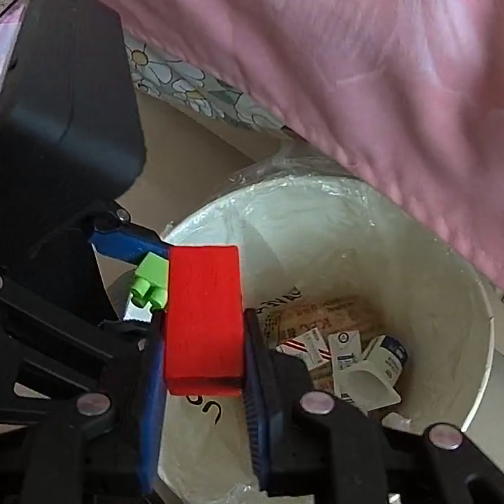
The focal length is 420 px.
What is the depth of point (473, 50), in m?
0.09
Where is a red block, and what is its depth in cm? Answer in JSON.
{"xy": [205, 331], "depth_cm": 10.2}
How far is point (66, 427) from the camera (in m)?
0.07
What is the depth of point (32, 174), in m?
0.07
